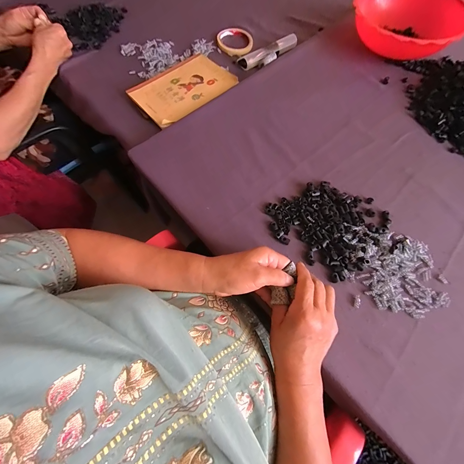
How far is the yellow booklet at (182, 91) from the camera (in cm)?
51.8
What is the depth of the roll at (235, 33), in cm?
59.9
